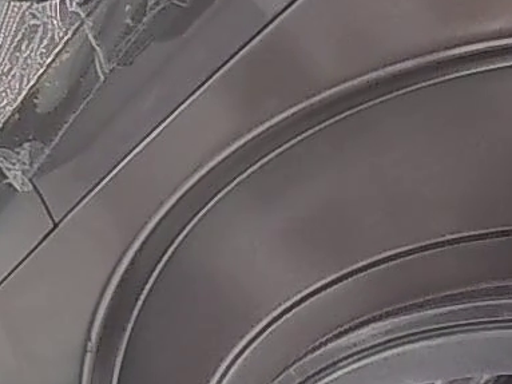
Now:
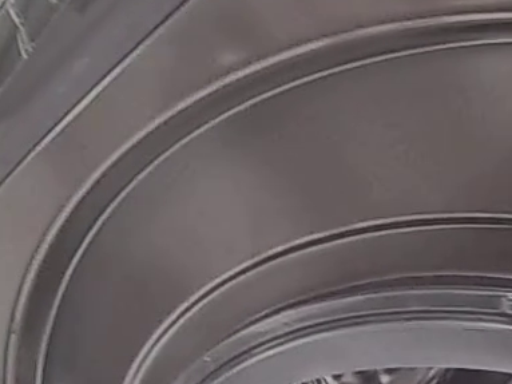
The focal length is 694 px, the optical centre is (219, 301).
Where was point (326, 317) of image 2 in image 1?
[413, 329]
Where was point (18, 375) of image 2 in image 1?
out of view
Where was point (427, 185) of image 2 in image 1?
out of view
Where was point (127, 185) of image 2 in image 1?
[210, 203]
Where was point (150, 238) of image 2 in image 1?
[232, 255]
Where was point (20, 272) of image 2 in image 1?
[97, 291]
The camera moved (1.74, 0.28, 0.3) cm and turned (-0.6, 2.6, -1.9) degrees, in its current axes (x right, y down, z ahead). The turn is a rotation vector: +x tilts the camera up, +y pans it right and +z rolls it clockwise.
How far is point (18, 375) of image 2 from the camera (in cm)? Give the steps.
In image 1: out of view, so can't triangulate
Depth by eye ≈ 30.2 cm
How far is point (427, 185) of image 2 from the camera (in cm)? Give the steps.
In image 1: out of view, so can't triangulate
Depth by eye ≈ 17.1 cm
